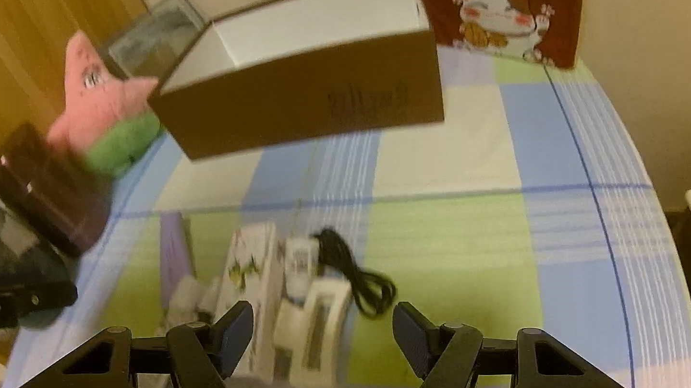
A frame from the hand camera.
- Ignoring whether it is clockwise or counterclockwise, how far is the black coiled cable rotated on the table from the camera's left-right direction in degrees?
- 53°
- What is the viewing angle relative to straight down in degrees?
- 43°
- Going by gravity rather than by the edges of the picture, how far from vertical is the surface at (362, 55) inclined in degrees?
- 1°
